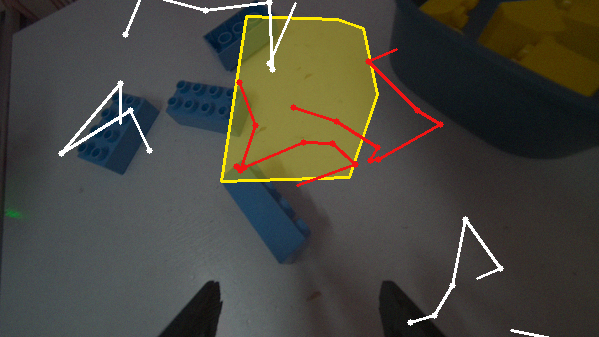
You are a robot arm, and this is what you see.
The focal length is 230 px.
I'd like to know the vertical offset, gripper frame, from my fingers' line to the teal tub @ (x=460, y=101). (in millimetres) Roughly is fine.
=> Up by 55 mm
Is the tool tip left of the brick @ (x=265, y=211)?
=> No
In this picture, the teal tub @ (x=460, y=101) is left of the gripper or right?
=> Right
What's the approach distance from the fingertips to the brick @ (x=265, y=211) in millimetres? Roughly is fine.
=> 49 mm
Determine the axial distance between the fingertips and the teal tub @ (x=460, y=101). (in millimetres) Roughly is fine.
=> 83 mm
